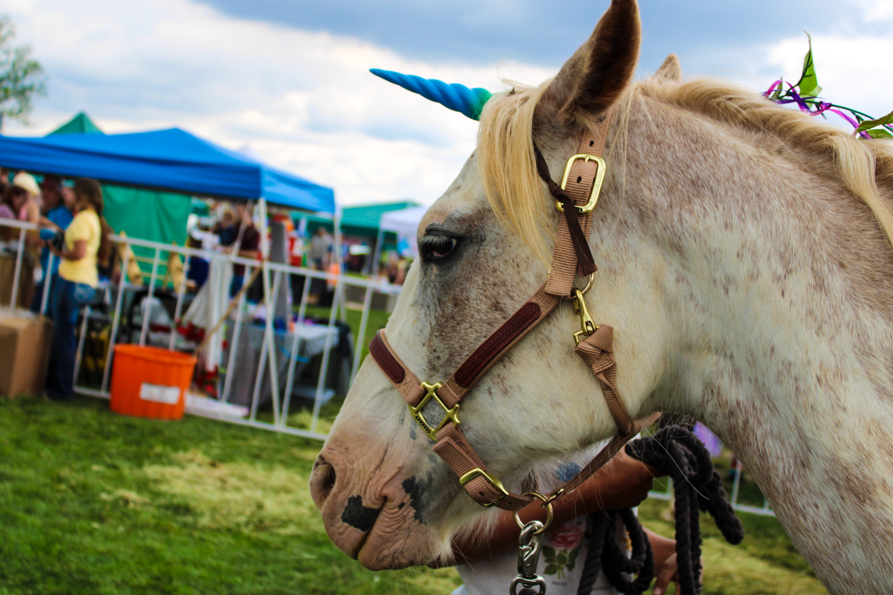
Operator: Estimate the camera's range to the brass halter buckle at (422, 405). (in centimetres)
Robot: about 86.4 centimetres
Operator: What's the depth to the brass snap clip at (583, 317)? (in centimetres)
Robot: about 79.7 centimetres
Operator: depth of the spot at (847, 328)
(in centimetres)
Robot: about 73.2 centimetres
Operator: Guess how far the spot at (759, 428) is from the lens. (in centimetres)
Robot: about 77.5 centimetres
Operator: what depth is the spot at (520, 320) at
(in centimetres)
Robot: about 82.0 centimetres
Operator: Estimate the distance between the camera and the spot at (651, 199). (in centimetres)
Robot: about 81.0 centimetres
